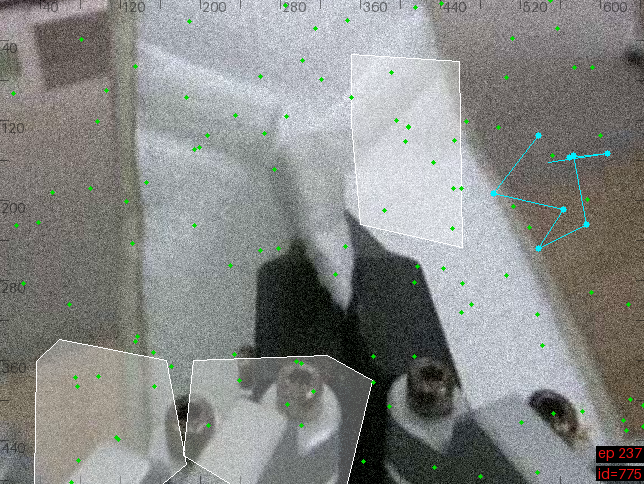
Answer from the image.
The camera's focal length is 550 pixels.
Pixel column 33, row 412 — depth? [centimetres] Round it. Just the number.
87
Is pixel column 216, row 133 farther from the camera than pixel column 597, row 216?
nope
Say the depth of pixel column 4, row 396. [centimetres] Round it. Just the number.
91
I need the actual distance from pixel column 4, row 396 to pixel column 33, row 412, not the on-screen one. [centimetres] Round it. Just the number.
9
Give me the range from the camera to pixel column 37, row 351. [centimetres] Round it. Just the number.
97
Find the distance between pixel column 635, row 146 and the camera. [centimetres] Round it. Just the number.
132
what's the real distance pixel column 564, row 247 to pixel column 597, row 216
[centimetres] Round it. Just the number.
12
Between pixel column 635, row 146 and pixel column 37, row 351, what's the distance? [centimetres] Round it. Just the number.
135
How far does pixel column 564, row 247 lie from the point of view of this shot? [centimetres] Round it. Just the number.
103
